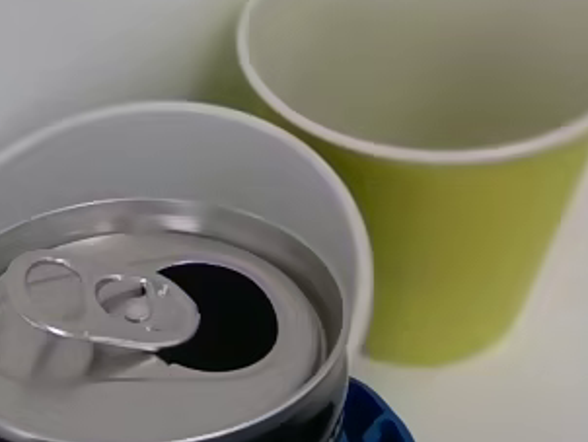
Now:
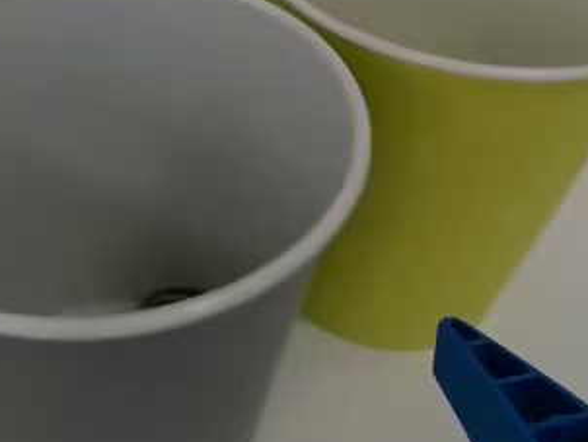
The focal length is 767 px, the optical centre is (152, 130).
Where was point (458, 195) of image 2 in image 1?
[477, 267]
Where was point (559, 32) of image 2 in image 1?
[542, 87]
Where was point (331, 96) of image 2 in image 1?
[343, 243]
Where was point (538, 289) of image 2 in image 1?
[573, 303]
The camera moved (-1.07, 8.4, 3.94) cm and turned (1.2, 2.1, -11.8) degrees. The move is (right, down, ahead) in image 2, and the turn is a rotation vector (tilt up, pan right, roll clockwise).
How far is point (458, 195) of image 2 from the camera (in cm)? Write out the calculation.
Match in image 1: (477, 267)
Lens distortion: small
Corrected for the turn = (477, 267) rotated by (-1.2, -2.1, 11.8) degrees = (410, 342)
Parallax in y = 342 - 195 = 147 px
Pixels from centre = 342 - 130 = 212 px
Depth = (focal length * move down - pixels from centre * move ahead) / parallax = (767 * 8.4 - 212 * 3.94) / 147 = (6442.8 - 835.28) / 147 = 5607.52 / 147 = 38.1 cm
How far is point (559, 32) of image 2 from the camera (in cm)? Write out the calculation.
Match in image 1: (542, 87)
Lens distortion: small
Corrected for the turn = (542, 87) rotated by (-1.2, -2.1, 11.8) degrees = (506, 180)
Parallax in y = 180 - 32 = 148 px
Pixels from centre = 180 - 130 = 50 px
Depth = (focal length * move down - pixels from centre * move ahead) / parallax = (767 * 8.4 - 50 * 3.94) / 148 = (6442.8 - 197) / 148 = 6245.8 / 148 = 42.2 cm
